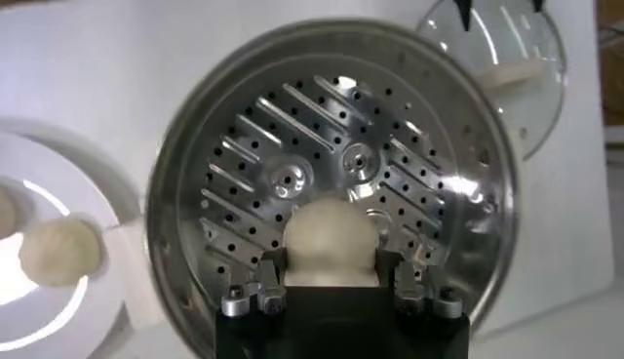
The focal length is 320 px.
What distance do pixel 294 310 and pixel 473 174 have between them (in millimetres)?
239

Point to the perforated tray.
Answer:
[293, 137]

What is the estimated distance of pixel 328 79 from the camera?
0.299m

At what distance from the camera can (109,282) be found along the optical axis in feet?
1.300

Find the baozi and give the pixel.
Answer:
(330, 242)

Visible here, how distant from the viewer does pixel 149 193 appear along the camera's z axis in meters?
0.216

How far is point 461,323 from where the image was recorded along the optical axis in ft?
0.459

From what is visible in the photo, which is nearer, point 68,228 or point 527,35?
point 68,228

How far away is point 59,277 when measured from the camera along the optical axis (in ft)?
1.229

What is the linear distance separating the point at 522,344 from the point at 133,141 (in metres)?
0.640

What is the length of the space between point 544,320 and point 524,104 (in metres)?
0.364

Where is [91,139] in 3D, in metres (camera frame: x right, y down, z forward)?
(-0.276, -0.054, 0.394)

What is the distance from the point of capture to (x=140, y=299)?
0.243m

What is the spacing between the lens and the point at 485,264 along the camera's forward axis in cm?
28.4

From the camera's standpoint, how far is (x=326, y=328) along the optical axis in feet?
0.442

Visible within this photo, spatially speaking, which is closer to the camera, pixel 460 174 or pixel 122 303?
pixel 460 174

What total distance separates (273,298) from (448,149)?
250 mm

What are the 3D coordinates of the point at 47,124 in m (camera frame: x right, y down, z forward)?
(-0.320, -0.070, 0.382)
